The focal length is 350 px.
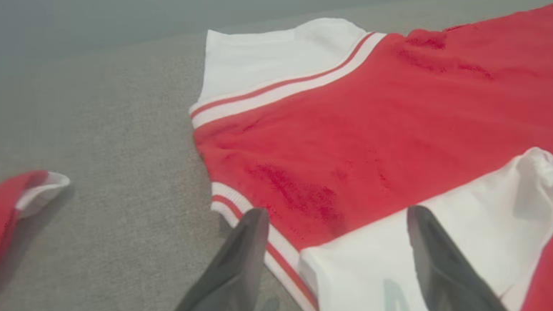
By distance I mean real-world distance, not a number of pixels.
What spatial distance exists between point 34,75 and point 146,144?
0.147 meters

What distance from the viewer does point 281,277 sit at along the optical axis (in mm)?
147

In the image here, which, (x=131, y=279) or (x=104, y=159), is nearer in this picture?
(x=131, y=279)

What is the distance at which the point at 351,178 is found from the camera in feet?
0.583

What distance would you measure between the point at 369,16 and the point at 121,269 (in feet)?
1.021

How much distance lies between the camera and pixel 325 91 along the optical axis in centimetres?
23.5

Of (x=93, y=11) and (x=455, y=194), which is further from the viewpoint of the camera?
(x=93, y=11)

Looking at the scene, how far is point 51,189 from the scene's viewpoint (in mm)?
183

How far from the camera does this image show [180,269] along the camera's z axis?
15.7 cm

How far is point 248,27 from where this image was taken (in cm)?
35.6

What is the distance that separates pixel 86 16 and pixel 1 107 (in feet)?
1.141

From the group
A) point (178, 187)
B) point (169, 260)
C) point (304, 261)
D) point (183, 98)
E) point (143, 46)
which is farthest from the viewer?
point (143, 46)

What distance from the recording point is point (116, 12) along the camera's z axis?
569mm

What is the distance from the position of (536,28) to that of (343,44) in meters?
0.198

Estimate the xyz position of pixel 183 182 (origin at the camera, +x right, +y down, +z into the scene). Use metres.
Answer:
(-0.047, 0.015, 0.193)

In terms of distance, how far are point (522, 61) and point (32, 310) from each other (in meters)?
0.339

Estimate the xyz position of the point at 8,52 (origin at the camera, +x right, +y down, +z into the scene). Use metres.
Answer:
(-0.369, -0.142, 0.567)

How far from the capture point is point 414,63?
257mm

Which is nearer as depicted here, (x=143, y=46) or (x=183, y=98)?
(x=183, y=98)

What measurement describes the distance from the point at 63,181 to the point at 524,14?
15.90 inches

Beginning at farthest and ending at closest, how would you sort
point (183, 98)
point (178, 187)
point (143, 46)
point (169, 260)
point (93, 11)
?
point (93, 11) → point (143, 46) → point (183, 98) → point (178, 187) → point (169, 260)

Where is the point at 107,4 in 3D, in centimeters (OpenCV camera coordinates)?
(-23.3, -21.0, 56.0)

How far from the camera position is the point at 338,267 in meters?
0.133
